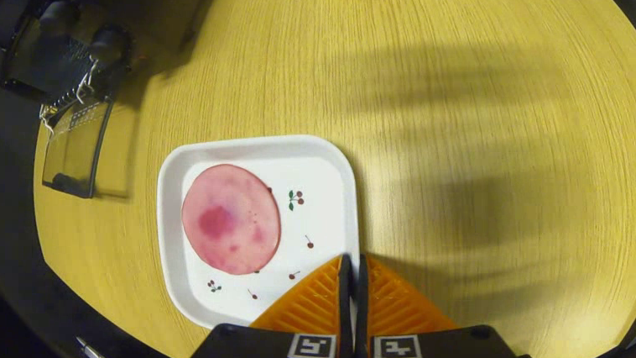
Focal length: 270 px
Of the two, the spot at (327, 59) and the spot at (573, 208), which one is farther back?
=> spot at (327, 59)
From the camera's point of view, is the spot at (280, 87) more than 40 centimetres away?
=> No
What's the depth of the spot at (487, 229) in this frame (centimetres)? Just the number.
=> 11.7
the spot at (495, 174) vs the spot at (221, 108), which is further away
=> spot at (221, 108)
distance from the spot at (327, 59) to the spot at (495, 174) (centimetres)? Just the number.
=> 13.4
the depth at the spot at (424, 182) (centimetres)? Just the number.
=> 13.3
